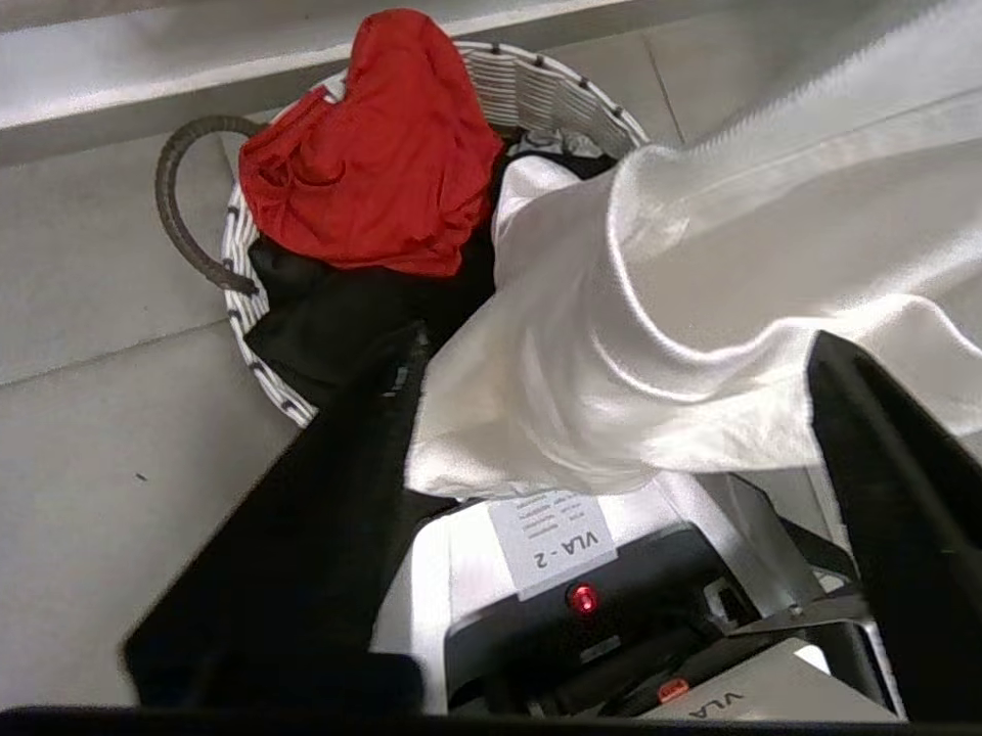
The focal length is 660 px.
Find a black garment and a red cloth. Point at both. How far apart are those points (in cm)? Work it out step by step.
Black garment: pixel (338, 308), depth ≈ 51.8 cm
Red cloth: pixel (365, 170), depth ≈ 49.3 cm
Offset across the image ≈ 10.5 cm
Depth offset = 51.8 - 49.3 = 2.5 cm
Distance = √(offset across the image² + depth offset²) = √(10.5² + 2.5²) = 10.8 cm
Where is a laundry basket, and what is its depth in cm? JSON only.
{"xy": [533, 95], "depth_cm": 60.2}
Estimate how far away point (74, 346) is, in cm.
77.0
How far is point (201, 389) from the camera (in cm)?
79.8
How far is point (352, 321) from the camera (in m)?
0.518
